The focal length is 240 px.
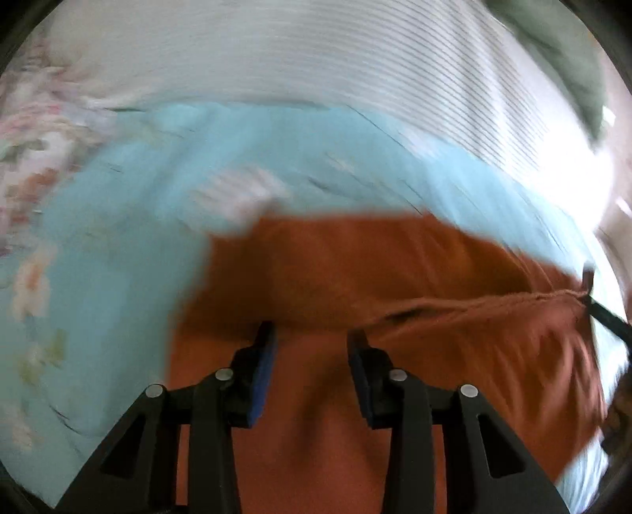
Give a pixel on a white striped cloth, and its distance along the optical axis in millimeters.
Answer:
[316,59], 225 millimeters

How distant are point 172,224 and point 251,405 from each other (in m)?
0.154

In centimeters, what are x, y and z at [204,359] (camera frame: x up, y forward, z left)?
(-5.3, 12.2, 6.1)

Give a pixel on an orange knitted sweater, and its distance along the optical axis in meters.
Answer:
[356,276], 0.156 meters

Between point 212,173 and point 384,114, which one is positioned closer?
point 212,173

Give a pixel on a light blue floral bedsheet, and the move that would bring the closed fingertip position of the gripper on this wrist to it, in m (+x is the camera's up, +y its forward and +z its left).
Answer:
[118,257], offset (0.041, 0.016, 0.150)

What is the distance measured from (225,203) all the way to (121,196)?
0.111m

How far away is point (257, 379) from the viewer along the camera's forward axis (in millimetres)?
79

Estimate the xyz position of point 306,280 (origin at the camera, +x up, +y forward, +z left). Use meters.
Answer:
(-0.008, 0.147, 0.003)

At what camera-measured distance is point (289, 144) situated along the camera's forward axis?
0.749 ft

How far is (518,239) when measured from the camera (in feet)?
0.774

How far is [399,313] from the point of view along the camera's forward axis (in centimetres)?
15.2

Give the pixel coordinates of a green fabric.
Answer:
(561, 59)

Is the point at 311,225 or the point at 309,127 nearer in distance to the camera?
the point at 311,225

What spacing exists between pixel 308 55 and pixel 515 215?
0.357 metres

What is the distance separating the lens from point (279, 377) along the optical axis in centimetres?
12.4

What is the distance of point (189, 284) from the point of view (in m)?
0.149

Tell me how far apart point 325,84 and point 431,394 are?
339 millimetres

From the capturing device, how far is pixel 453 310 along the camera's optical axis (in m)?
0.154

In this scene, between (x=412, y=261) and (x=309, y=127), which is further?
(x=309, y=127)

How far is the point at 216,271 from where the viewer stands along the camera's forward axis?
0.154 metres
